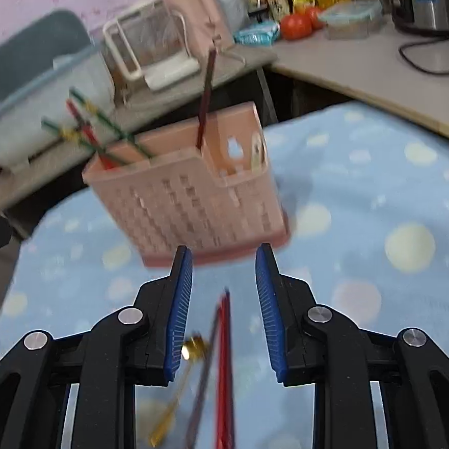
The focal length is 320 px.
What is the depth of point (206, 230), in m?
0.326
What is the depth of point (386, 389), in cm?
5.6
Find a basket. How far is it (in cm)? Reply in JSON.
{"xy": [214, 202], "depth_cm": 30.3}
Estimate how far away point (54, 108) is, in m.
0.658
